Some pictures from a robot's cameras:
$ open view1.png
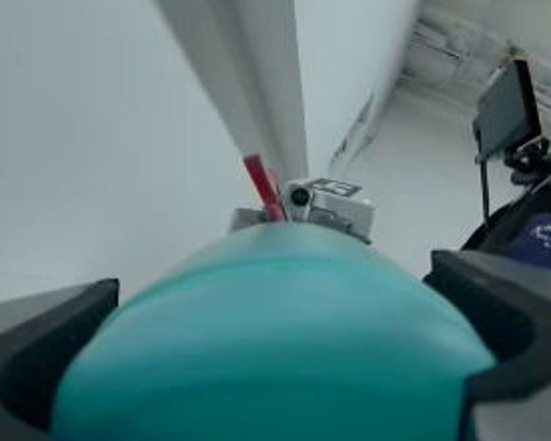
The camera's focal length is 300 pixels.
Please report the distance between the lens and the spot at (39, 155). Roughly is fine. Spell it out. Forty centimetres
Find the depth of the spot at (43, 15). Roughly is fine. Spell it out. Twenty-six centimetres
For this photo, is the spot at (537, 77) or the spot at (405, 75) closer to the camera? The spot at (537, 77)
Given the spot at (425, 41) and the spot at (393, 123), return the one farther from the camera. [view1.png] The spot at (393, 123)
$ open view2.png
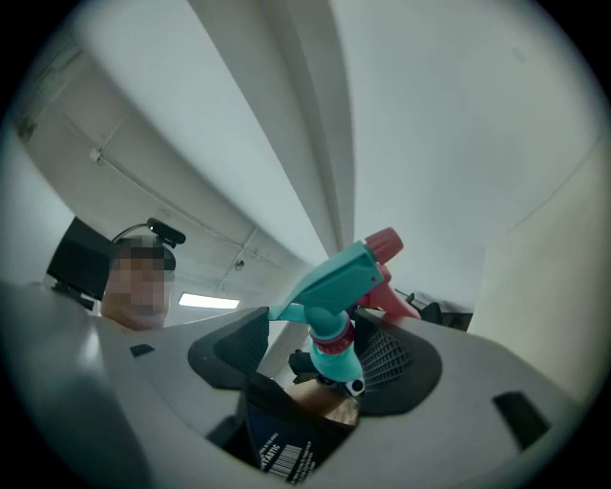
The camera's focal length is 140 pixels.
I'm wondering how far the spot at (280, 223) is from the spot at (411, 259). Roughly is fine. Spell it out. Ninety-five centimetres
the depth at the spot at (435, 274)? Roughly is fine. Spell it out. Seventy-two centimetres
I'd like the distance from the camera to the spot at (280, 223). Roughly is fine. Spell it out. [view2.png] One hundred eleven centimetres
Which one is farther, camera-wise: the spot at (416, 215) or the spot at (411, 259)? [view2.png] The spot at (411, 259)
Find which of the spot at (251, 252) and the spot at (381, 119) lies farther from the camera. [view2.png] The spot at (251, 252)
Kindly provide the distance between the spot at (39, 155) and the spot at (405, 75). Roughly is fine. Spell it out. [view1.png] Three hundred centimetres
